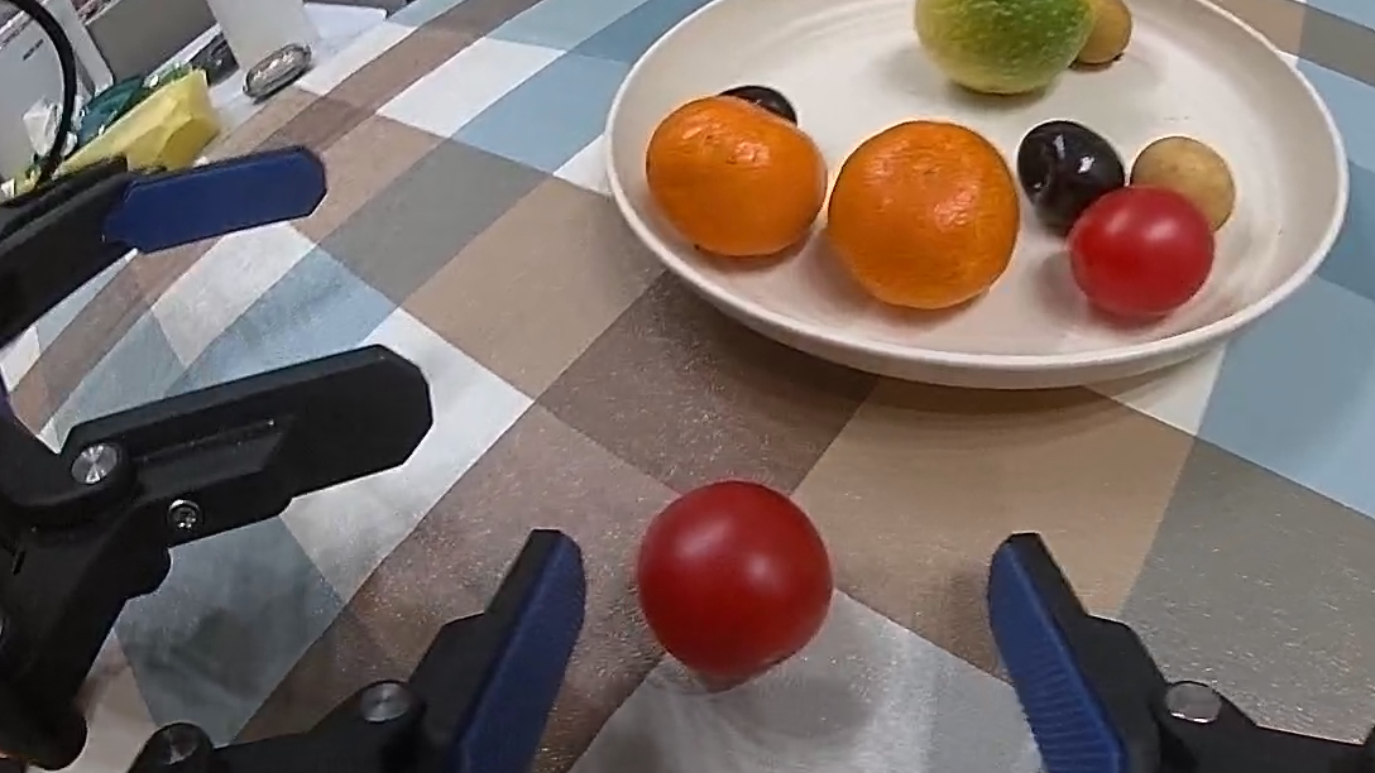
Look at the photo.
If the small tan fruit at column 1186, row 166 were pushed to the right in the image, would it end up nearer the photo's centre?
Answer: no
If the left half of the photo were blacked out, could you still see the small tan fruit at column 1186, row 166?
Answer: yes
